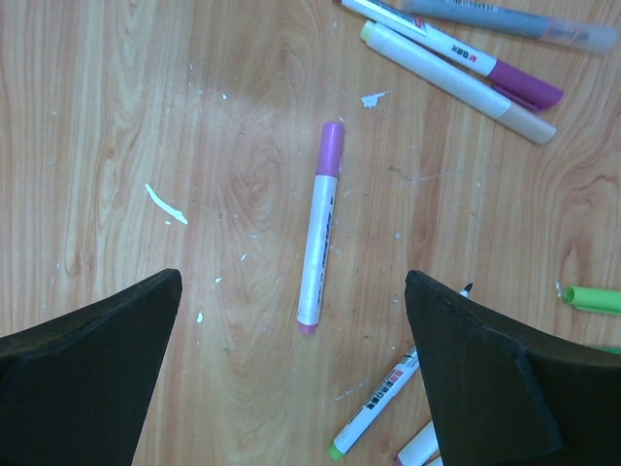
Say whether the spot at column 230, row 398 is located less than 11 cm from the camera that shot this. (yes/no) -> No
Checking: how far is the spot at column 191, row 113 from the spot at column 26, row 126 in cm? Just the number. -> 10
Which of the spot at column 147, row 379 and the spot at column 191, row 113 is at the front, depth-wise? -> spot at column 147, row 379
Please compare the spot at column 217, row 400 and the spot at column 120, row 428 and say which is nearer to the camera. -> spot at column 120, row 428
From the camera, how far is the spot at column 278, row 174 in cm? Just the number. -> 22
